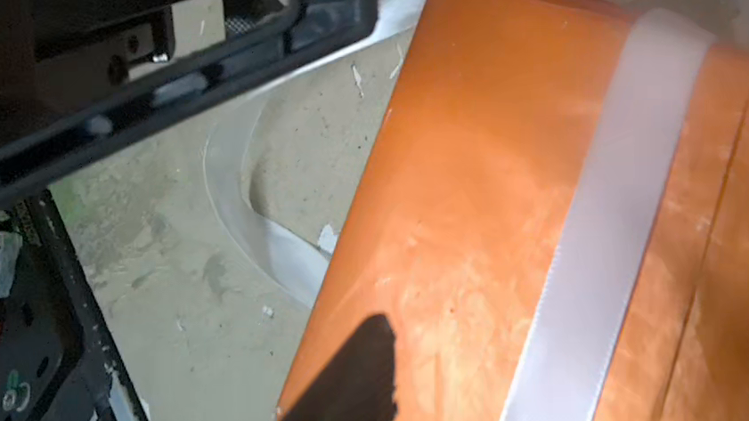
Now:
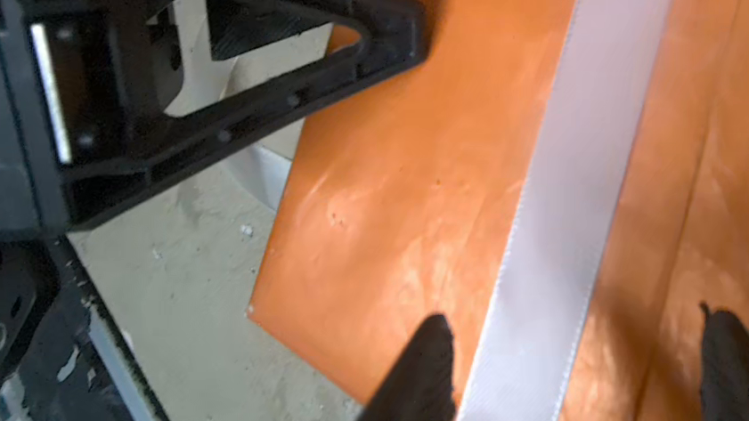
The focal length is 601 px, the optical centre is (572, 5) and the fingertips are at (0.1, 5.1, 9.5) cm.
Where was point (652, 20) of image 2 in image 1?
[651, 185]
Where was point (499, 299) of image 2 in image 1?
out of view
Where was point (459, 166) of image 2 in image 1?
[472, 298]
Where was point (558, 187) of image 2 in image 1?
[562, 330]
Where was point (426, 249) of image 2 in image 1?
[439, 373]
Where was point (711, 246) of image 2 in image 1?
[693, 402]
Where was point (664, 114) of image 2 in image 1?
[658, 274]
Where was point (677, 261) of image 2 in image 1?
[663, 413]
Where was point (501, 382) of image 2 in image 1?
out of view
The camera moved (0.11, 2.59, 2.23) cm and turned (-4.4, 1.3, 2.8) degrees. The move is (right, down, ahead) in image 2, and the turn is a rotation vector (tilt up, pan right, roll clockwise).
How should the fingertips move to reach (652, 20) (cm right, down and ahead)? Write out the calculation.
Same point in image 1: (651, 185)
Lens distortion: small, but non-square pixels can throw off triangulation
Depth by eye ≈ 12.5 cm
Right of the camera = (x − centre x) × depth ÷ focal length = (652 − 572) × 12.5 ÷ 601 = 1.7 cm
Down from the camera = (y − centre y) × depth ÷ focal length = (20 − 5) × 12.5 ÷ 601 = 0.3 cm
Offset = (right, down, depth) − fingertips = (1.7, 0.3, 12.5) − (0.1, 5.1, 9.5) = (1.6, -4.8, 3.0) cm
Would closing now pinch that exact spot? no
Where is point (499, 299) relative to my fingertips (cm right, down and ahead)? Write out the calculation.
Same point in image 1: out of view, so can't triangulate
Depth by eye ≈ 12.8 cm
Right of the camera ≈ -1.6 cm
Down from the camera ≈ 5.9 cm
Offset = (right, down, depth) − fingertips = (-1.6, 5.9, 12.8) − (0.1, 5.1, 9.5) = (-1.7, 0.8, 3.3) cm
Would closing now pinch that exact spot? no
